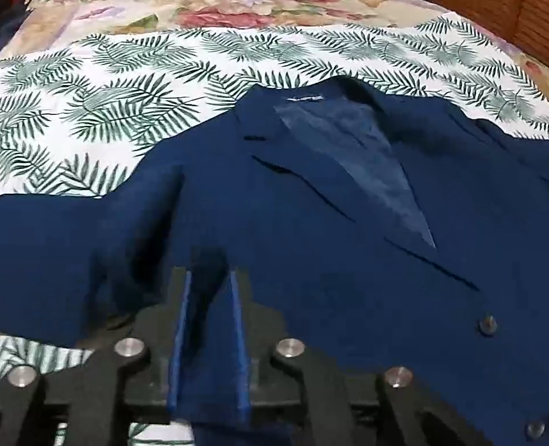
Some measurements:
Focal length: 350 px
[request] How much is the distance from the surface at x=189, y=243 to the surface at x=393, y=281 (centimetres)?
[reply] Around 16.1cm.
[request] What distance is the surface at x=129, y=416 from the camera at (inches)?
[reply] Around 2.5in.
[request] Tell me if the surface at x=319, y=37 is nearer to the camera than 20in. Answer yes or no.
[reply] No.
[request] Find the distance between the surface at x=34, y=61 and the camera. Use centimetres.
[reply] Around 53.1cm.
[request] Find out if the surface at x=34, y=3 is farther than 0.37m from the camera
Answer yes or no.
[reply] Yes.
